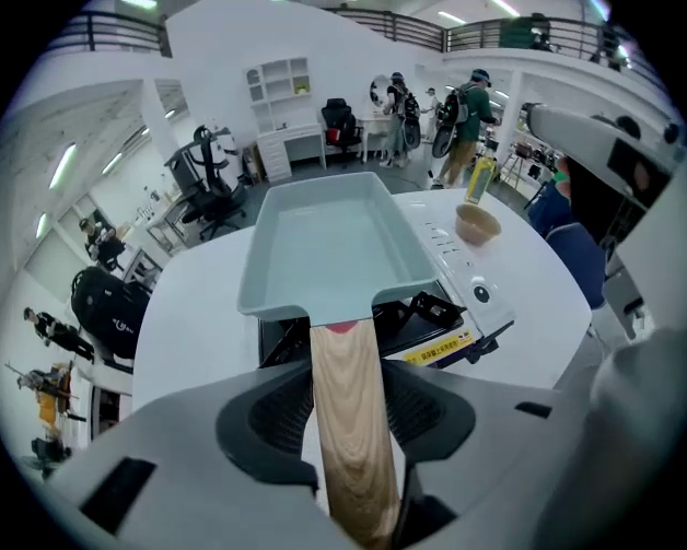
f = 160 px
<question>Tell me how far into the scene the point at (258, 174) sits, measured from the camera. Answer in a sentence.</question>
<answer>The estimated depth of the point at (258, 174) from the camera is 7.7 feet.</answer>
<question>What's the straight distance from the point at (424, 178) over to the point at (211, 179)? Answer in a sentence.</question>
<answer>The actual distance between the point at (424, 178) and the point at (211, 179) is close to 9.2 feet.</answer>
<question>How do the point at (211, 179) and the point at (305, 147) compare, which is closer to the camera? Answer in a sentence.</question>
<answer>Between the point at (211, 179) and the point at (305, 147), the one that comes first in depth is the point at (211, 179).</answer>
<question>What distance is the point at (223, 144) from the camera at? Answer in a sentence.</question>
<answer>Relative to the camera, the point at (223, 144) sits at a depth of 5.9 feet.</answer>
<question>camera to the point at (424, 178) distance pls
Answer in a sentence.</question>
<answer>Relative to the camera, the point at (424, 178) sits at a depth of 7.3 feet.</answer>
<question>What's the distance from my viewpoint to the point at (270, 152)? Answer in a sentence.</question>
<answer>The point at (270, 152) appears at a camera distance of 6.9 feet.</answer>
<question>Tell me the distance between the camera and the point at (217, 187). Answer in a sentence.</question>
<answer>Measured from the camera, the point at (217, 187) is 4.3 feet away.</answer>
